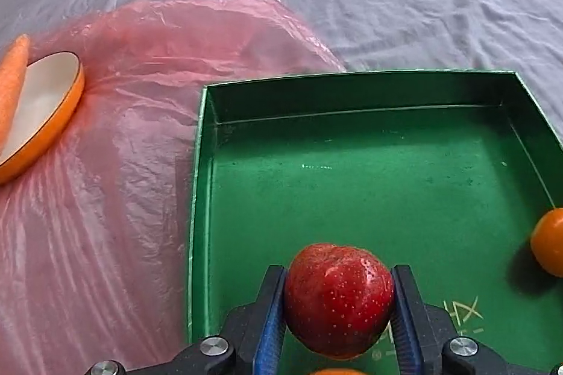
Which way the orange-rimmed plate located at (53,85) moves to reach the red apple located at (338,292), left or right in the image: right.
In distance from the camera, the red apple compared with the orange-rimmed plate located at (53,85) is closer.
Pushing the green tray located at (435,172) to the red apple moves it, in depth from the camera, closer
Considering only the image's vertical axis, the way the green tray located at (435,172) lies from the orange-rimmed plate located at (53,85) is down.
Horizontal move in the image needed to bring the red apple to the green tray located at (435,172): right.
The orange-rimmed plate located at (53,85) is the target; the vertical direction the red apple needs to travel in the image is up.
